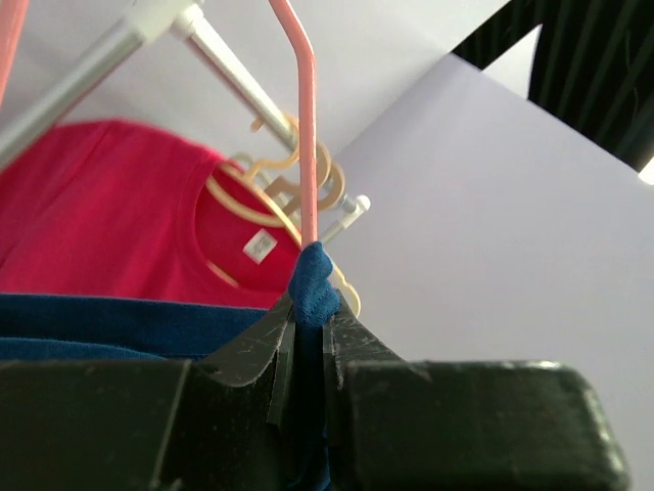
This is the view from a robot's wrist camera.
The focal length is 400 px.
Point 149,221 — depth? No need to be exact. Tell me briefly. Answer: The distance from the camera to point 149,221 is 0.43 m.
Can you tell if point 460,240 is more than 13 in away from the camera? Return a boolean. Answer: True
